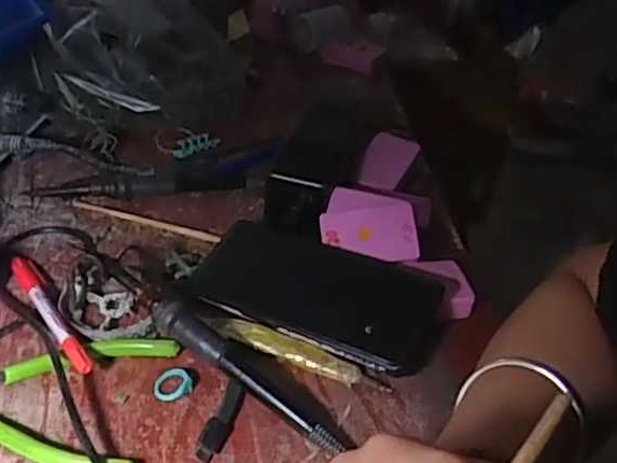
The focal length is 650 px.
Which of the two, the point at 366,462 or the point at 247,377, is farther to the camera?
the point at 247,377

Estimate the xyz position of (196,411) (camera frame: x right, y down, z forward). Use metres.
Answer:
(-0.065, 0.105, 0.375)

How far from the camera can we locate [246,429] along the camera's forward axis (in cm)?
37.0

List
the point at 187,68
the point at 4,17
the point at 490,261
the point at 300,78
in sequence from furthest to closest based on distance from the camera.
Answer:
the point at 490,261 > the point at 300,78 > the point at 187,68 > the point at 4,17

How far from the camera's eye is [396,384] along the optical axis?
1.309 feet

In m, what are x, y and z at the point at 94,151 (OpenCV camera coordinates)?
(-0.207, -0.077, 0.616)

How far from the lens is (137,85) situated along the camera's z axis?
58.2 cm

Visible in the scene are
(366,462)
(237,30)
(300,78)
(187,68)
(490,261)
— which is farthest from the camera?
(490,261)

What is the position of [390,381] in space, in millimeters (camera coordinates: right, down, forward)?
(50, 92, 400)

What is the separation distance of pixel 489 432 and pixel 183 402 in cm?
17.7

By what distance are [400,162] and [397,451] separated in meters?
0.391

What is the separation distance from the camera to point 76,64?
586 mm

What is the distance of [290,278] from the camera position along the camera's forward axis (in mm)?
464

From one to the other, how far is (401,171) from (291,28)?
1.245 ft

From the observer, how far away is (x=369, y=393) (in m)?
0.395

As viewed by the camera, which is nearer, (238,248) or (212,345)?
(212,345)

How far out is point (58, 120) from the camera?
62.8 cm

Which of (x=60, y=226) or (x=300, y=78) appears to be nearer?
(x=60, y=226)

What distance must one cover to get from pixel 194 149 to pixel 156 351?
26.3cm

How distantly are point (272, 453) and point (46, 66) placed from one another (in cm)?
43.4

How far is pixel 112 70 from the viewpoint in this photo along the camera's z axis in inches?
22.55

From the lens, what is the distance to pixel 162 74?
573mm

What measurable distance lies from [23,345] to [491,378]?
0.287 meters
